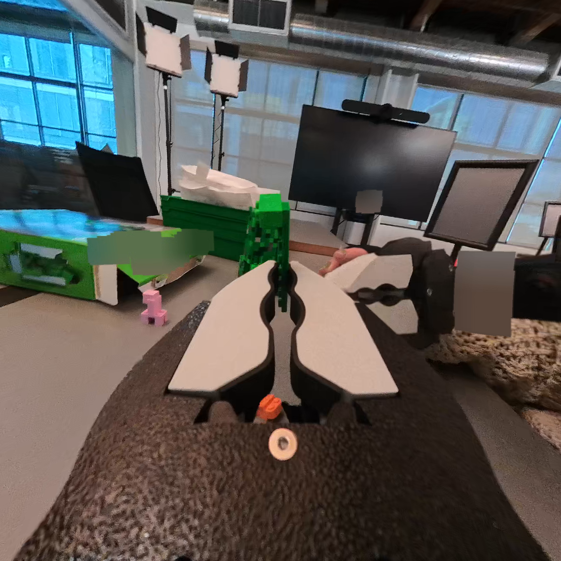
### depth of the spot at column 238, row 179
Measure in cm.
Approximately 53.9 centimeters.

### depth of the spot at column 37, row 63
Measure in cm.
Approximately 339.1 centimeters.

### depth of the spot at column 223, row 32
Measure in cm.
Approximately 280.7 centimeters.

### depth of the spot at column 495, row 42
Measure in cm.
Approximately 305.2 centimeters.

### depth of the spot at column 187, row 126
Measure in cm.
Approximately 381.4 centimeters.

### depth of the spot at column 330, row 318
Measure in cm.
Approximately 8.8 centimeters.

